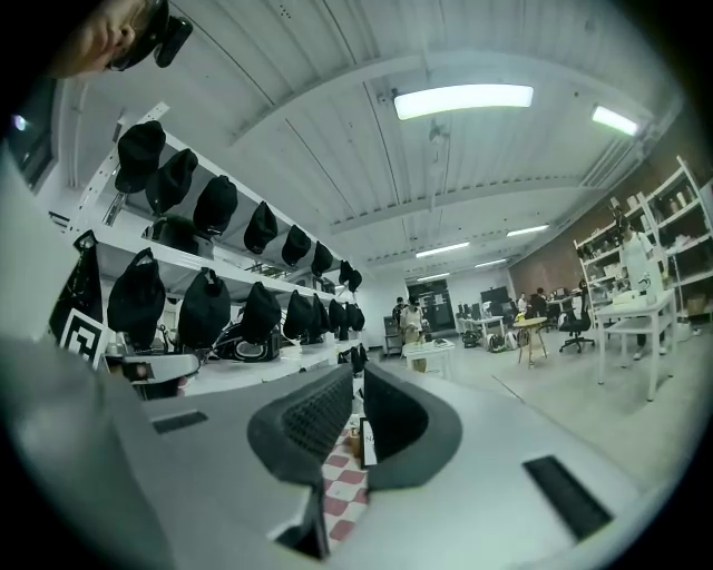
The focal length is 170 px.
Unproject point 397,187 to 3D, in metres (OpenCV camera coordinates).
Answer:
(0.573, -1.320, 2.090)

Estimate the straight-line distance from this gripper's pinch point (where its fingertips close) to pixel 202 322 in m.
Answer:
0.501

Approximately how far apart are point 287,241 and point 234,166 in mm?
1444

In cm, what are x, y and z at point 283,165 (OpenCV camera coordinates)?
(-78.8, -129.6, 153.3)

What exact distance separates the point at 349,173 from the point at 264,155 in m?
0.970

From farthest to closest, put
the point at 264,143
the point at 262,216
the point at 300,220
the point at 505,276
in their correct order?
1. the point at 505,276
2. the point at 300,220
3. the point at 264,143
4. the point at 262,216

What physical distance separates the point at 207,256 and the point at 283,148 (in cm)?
143.9

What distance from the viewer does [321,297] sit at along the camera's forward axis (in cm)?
115.6

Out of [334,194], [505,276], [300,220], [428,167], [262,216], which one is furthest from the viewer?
[505,276]

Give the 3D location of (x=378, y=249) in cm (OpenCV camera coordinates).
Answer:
(55.2, -81.4, 400.3)

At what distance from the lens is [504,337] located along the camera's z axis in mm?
2936

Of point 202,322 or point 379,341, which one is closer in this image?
point 202,322

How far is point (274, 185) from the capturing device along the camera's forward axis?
1.776m

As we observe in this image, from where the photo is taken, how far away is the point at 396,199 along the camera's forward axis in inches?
92.22

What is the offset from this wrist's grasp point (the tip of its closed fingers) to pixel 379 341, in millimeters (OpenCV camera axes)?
(730, 1706, 4798)

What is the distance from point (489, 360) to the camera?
2.598 meters

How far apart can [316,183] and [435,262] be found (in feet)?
12.667

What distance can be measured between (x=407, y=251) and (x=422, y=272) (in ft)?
3.044

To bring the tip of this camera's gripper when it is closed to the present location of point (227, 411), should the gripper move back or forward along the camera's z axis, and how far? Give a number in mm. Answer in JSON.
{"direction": "back", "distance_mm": 59}

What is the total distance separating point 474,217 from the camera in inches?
110.99

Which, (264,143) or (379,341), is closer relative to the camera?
(264,143)

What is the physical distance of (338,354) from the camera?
121.3 cm

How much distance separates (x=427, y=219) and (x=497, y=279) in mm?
3145

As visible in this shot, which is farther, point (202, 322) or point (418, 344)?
point (418, 344)

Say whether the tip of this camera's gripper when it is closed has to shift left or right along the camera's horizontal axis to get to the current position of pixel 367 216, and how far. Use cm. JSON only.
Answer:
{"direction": "right", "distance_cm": 19.5}

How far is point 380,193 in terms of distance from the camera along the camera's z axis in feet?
7.143

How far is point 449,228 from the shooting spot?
10.562 feet
